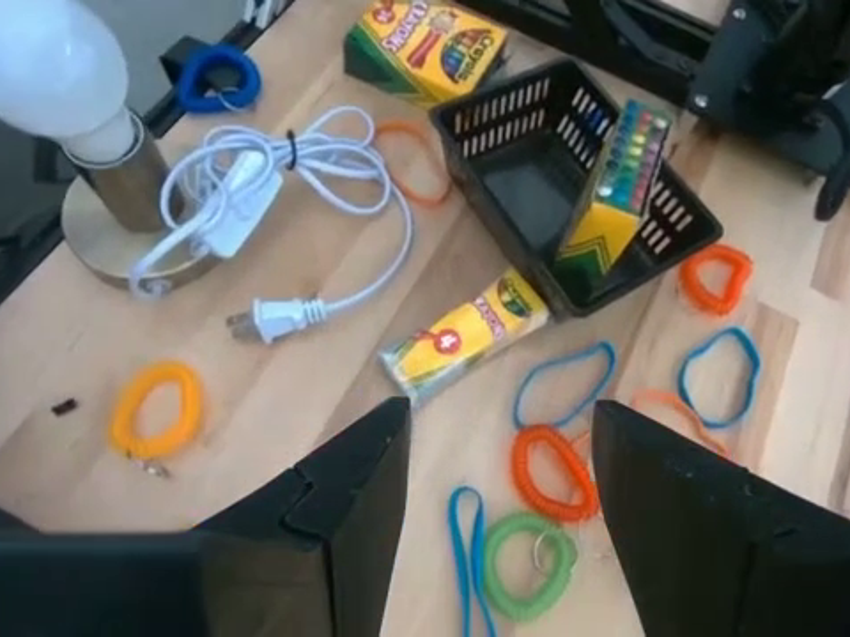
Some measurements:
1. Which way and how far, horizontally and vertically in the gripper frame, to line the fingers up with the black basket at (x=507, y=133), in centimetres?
Right by 2.2 cm / up by 3.9 cm.
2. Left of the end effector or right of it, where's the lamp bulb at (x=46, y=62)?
Left.
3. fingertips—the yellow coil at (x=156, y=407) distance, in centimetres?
26.6 cm.
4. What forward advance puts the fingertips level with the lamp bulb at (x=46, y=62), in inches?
5.8 in.
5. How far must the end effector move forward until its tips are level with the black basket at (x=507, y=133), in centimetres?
31.5 cm.
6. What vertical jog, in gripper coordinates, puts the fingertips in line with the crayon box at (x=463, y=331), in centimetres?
Down by 6.2 cm.
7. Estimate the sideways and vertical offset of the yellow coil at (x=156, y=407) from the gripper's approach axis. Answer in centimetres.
Left by 17.4 cm / down by 9.6 cm.
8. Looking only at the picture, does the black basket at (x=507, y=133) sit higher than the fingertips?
Yes.
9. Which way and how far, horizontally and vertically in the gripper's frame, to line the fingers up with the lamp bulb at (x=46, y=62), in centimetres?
Left by 17.2 cm / up by 7.3 cm.
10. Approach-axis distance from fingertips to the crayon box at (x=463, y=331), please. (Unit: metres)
0.203 m.
